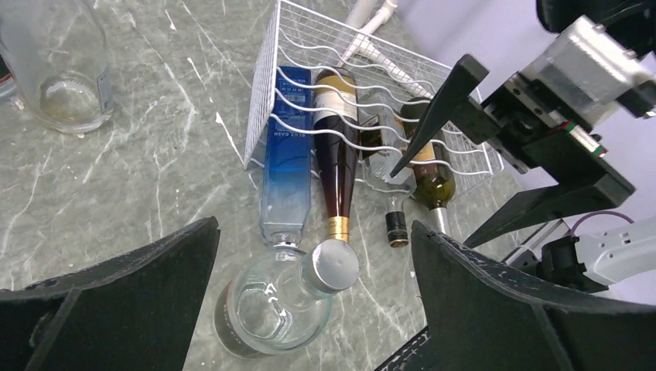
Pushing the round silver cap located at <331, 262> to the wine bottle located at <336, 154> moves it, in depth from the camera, farther
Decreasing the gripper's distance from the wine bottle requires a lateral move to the right.
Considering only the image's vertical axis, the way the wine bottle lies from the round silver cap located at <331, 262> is up.
